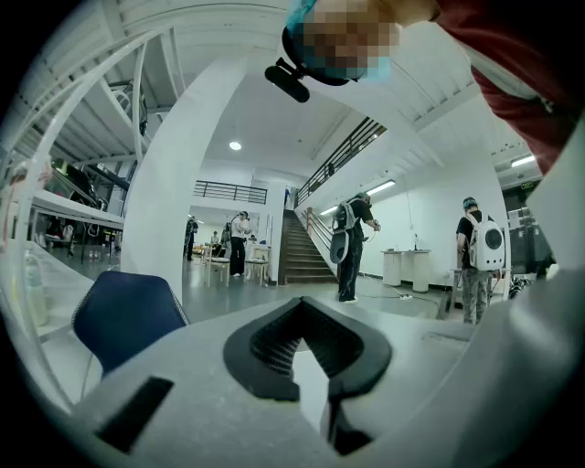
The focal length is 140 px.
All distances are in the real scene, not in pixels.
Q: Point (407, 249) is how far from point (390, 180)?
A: Around 1.69 m
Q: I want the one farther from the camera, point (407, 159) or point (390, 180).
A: Point (390, 180)
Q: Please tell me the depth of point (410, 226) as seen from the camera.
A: Around 2.48 m
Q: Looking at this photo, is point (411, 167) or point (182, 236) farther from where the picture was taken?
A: Point (411, 167)
